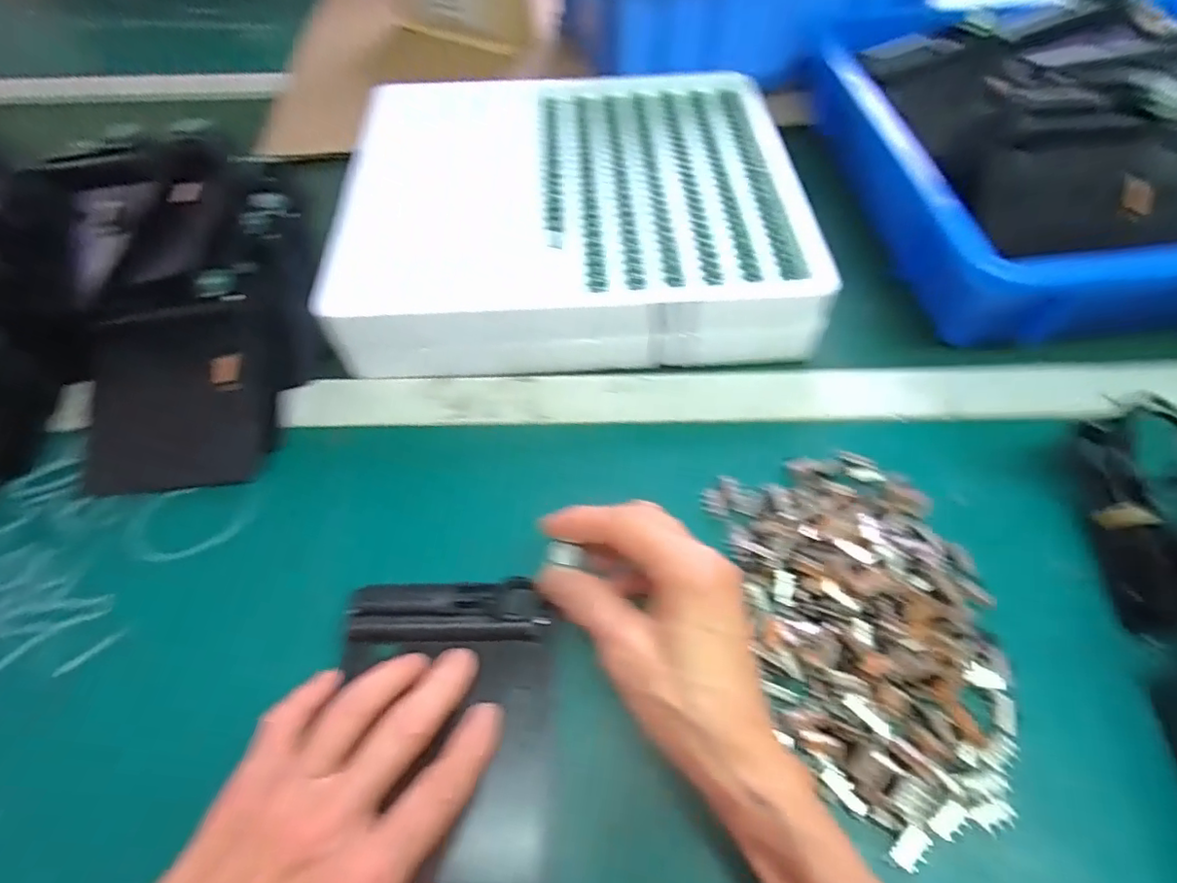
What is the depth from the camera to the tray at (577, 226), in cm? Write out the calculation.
Edge pixels: (311, 293), (839, 276)
Real span parallel to the image plane ≈ 40.1 cm
Span in the image = sqrt((839 - 311)^2 + (293 - 276)^2) = 528 px
Focal length ≈ 590 px
Distance = focal length * real span / span in the image = 590 * 40.1 / 528 = 44.8 cm
